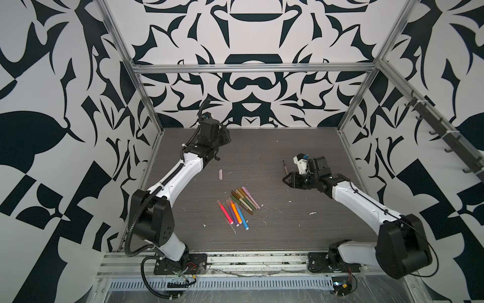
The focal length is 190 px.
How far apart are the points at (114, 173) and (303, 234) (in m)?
0.876
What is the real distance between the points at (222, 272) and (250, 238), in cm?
16.5
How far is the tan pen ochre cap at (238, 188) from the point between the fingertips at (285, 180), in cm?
23.9
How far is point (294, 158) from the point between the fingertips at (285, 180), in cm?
11.1
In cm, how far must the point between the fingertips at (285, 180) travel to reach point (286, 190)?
11.3
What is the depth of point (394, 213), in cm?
46.3
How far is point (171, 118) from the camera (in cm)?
120.9
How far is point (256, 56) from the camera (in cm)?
92.2
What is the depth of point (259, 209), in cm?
89.4
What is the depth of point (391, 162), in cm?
86.4
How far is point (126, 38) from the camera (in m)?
0.859
